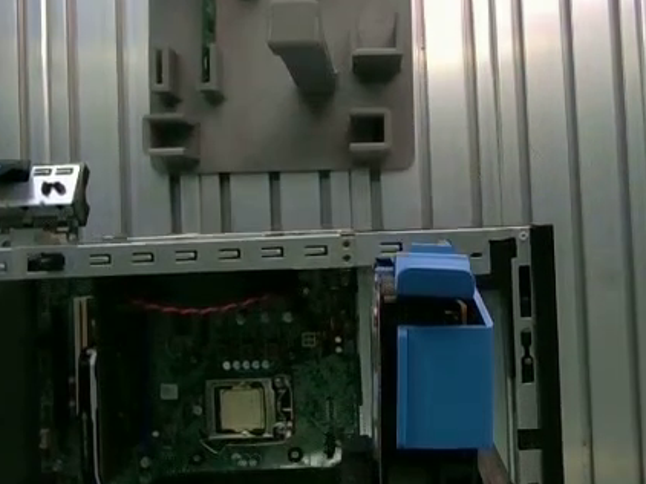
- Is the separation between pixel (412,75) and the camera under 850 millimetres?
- Yep
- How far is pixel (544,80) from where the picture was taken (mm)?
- 463 millimetres
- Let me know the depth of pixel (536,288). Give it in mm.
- 302 millimetres
